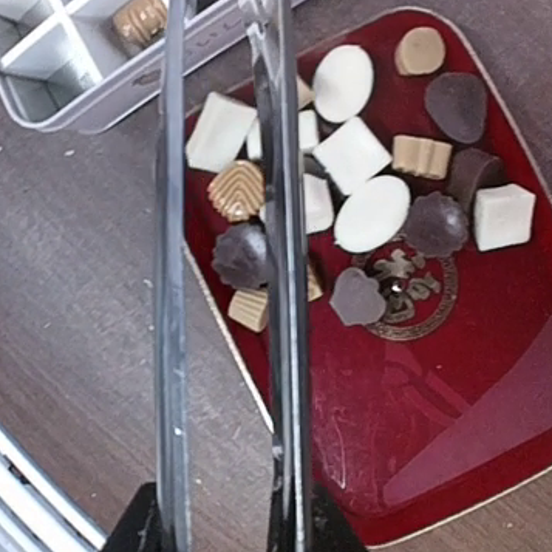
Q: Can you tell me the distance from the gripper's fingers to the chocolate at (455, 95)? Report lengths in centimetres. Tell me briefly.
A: Estimated at 20.5cm.
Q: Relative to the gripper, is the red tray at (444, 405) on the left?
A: Nope
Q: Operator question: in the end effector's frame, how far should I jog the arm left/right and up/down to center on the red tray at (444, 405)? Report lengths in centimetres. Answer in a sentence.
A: Move 10.9cm right and 9.2cm down.
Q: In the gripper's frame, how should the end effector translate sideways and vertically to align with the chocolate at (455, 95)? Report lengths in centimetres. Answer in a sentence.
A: Move 10.6cm right and 5.2cm up.
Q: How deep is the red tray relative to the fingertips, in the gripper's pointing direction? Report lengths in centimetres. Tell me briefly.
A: About 11.9cm along the axis.
